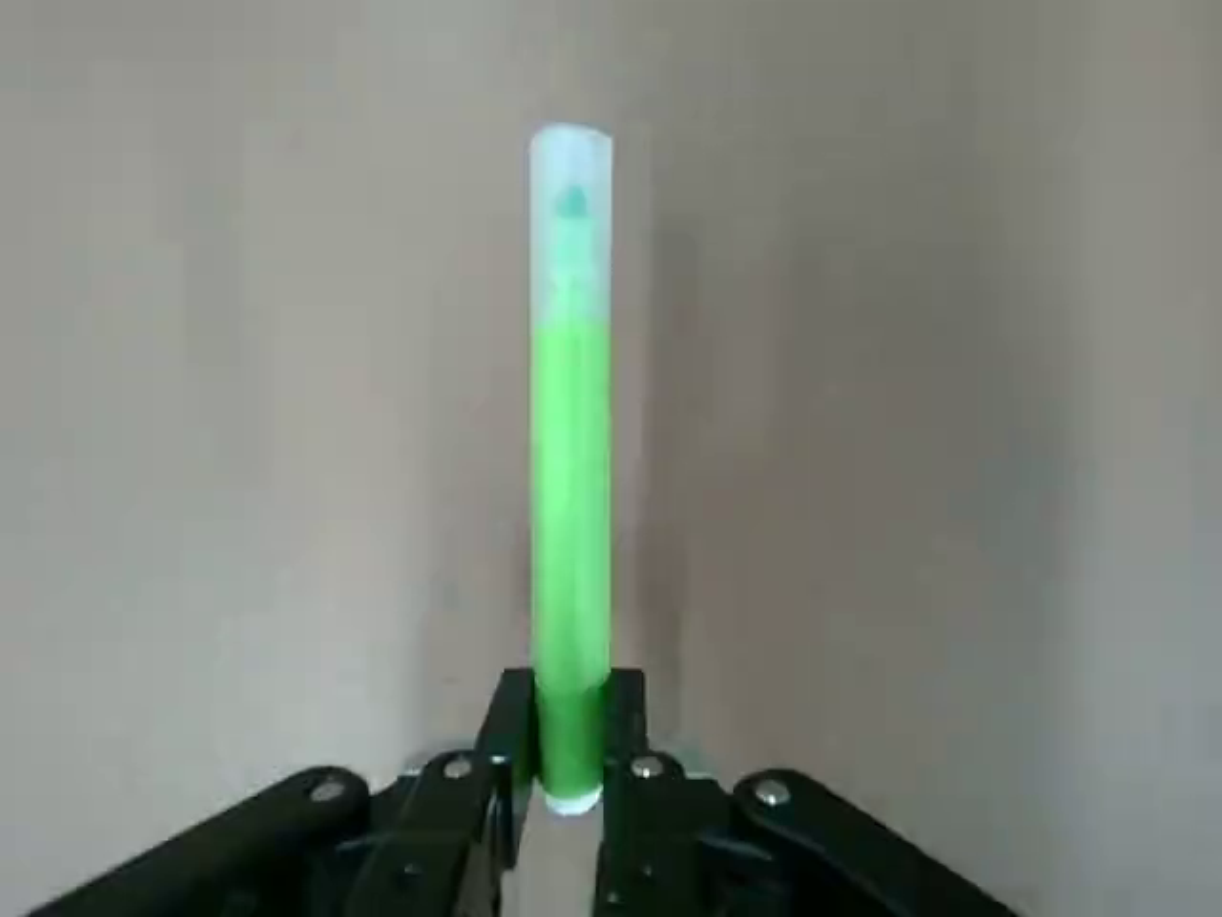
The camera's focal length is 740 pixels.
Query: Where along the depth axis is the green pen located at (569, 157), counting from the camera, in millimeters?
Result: 135
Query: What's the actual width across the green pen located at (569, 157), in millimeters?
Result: 15
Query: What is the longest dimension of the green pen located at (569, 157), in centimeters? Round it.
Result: 13
